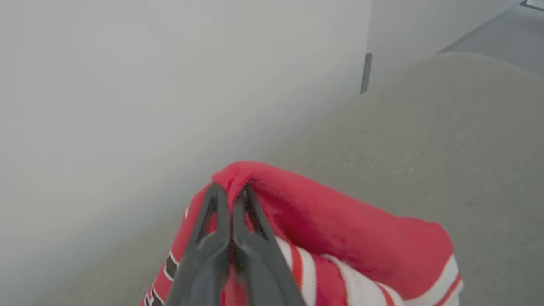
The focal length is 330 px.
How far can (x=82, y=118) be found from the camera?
0.387 meters

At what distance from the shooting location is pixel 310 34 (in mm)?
548

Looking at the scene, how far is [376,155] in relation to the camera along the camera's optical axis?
1.614ft

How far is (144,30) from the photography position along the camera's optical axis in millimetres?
379

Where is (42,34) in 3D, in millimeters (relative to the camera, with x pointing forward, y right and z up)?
(314, -246, 128)

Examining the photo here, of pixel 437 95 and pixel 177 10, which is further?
pixel 437 95

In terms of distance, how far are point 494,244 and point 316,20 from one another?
393 millimetres

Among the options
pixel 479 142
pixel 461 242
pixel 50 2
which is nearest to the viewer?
pixel 50 2

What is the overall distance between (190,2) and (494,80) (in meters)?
0.513

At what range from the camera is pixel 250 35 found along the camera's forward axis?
1.563ft

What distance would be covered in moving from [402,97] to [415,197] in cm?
19.9

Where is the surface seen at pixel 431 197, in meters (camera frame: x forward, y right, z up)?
(0.429, 0.196, -0.055)

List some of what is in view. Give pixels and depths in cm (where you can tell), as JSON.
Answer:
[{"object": "white wall", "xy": [74, 44], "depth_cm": 33.8}, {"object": "garment", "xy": [353, 244]}]

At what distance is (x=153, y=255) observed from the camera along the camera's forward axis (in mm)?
421

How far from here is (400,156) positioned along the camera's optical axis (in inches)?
19.09

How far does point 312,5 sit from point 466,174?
0.329 m

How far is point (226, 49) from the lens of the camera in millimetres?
464

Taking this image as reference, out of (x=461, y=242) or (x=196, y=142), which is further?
(x=196, y=142)
